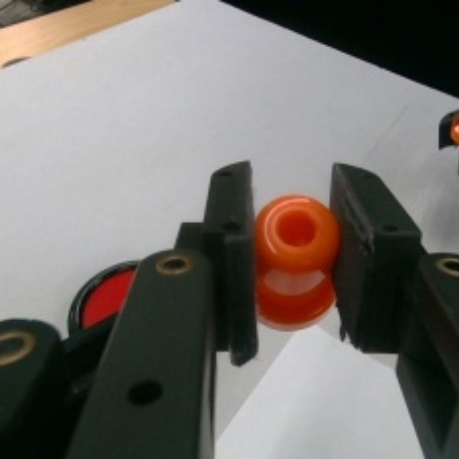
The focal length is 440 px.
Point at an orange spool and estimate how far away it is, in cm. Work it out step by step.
Location: (298, 237)
Edges: (297, 197), (297, 328)
Size in the image = 328 − 197 = 131 px
Actual size ≈ 3.1 cm
Distance = focal length × actual size ÷ size in the image = 440 × 3.1 ÷ 131 = 10.4 cm
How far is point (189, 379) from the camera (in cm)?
5.3
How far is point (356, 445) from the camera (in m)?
0.20
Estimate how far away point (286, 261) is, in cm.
9.7
